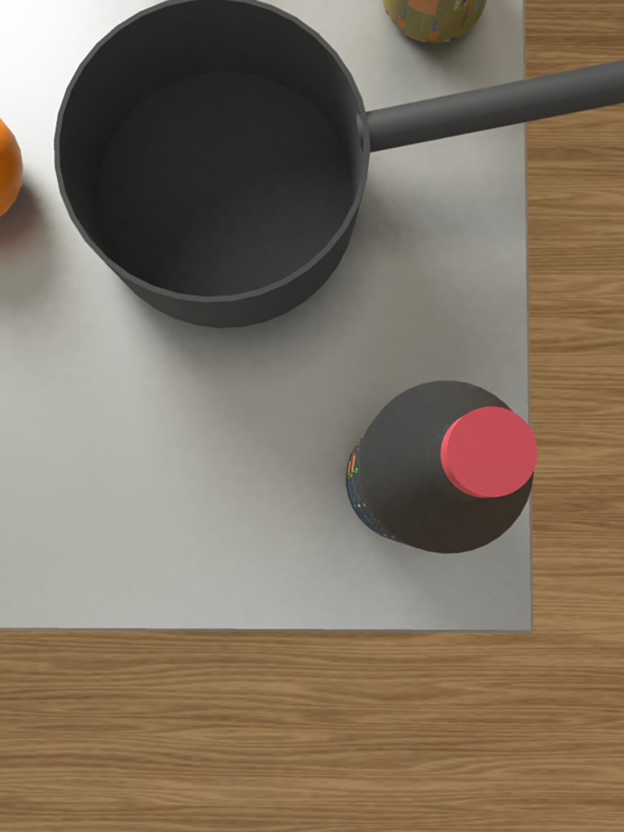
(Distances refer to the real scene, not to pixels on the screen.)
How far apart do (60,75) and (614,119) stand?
82.8 cm

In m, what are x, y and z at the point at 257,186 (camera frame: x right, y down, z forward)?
(-0.034, -0.143, 0.668)

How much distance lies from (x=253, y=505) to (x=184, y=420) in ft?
0.22

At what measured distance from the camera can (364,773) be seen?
123.1 centimetres

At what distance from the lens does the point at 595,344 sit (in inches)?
50.28

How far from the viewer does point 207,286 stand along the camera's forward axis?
0.66 metres

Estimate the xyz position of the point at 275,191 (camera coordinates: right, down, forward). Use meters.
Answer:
(-0.022, -0.140, 0.667)

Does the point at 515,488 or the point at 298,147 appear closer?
the point at 515,488

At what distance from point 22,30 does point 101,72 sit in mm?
114

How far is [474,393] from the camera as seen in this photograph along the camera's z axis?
1.510 ft

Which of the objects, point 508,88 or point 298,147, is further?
point 298,147

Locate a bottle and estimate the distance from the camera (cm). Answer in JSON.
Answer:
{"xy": [443, 468], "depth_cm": 37.7}

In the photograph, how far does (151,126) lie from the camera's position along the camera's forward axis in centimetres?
67.1

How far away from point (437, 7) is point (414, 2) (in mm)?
14

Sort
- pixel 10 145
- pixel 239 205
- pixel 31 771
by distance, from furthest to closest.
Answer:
pixel 31 771 → pixel 239 205 → pixel 10 145

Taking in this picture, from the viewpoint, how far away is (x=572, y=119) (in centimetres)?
130.2

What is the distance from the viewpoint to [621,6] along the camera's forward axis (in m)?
1.31

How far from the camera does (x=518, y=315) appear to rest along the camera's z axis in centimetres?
66.5
